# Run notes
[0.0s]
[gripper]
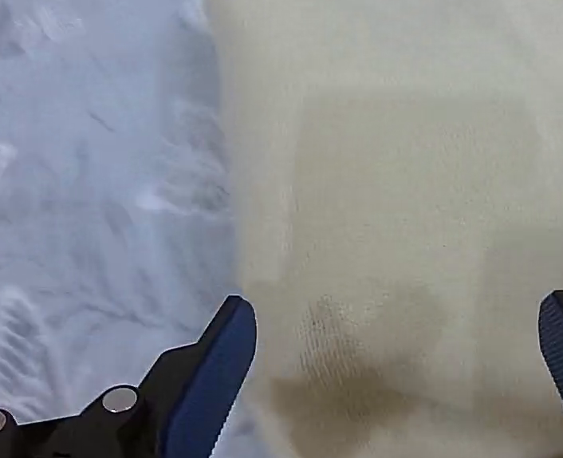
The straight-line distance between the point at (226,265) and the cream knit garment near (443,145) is 12 cm.
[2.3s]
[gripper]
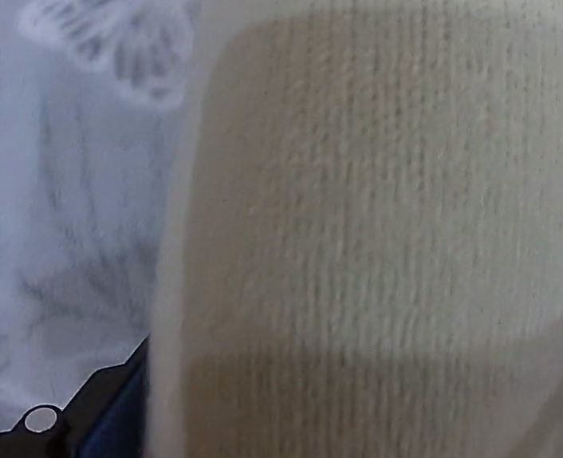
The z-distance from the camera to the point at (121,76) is 13 cm.
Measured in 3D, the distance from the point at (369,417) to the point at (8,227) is 11 cm.
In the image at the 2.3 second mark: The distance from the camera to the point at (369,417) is 7 cm.
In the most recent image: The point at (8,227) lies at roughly 12 cm from the camera.
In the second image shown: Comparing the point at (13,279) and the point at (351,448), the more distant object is the point at (13,279).
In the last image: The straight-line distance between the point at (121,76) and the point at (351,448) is 11 cm.
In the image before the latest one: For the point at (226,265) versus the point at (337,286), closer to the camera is the point at (337,286).
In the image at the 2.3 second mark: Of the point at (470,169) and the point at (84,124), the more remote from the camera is the point at (84,124).
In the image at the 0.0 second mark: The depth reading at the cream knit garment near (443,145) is 21 cm.
